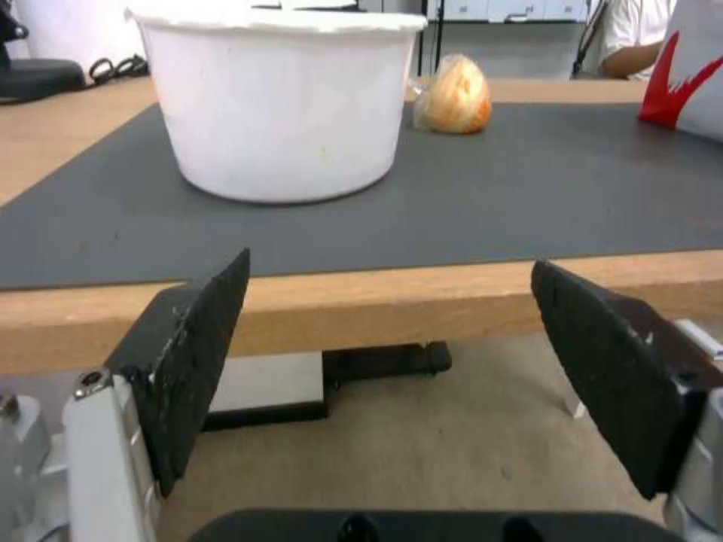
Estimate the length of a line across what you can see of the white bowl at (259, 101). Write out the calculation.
True size ≈ 18.3 cm
Edge pixels: (158, 94), (402, 113)
Size in the image = √((402 − 158)² + (113 − 94)²) = 245 px
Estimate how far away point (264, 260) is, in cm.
22.5
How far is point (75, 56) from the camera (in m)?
0.695
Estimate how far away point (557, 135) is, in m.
0.443
